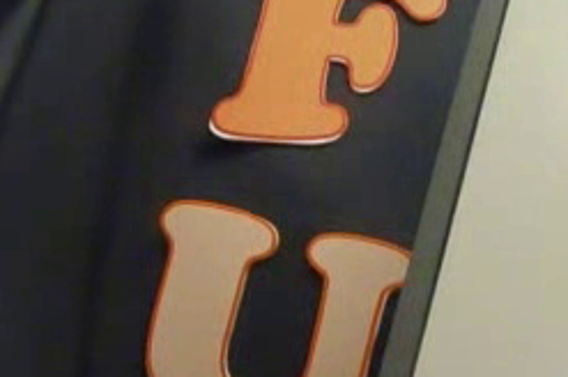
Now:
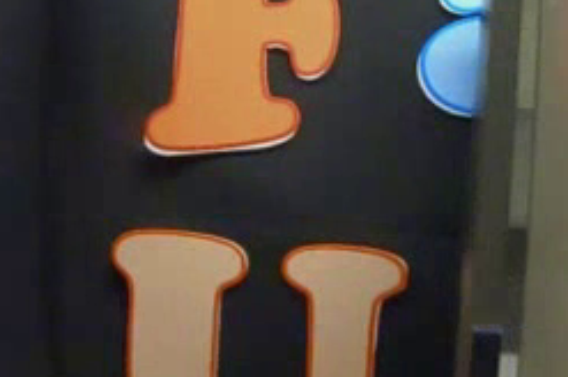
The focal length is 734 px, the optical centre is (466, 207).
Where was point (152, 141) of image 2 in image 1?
[216, 125]
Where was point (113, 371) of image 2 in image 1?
[138, 325]
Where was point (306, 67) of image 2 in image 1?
[361, 81]
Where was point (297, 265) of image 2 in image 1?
[321, 249]
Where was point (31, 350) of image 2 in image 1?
[66, 295]
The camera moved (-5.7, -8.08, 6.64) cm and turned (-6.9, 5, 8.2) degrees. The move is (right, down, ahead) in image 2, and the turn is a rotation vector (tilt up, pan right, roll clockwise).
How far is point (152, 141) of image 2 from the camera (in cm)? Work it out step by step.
Same point in image 1: (216, 125)
Lens distortion: too large to triangulate
Depth by eye ≈ 75.7 cm
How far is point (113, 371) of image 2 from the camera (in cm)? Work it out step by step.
Same point in image 1: (138, 325)
Lens distortion: too large to triangulate
Depth by eye ≈ 73.5 cm
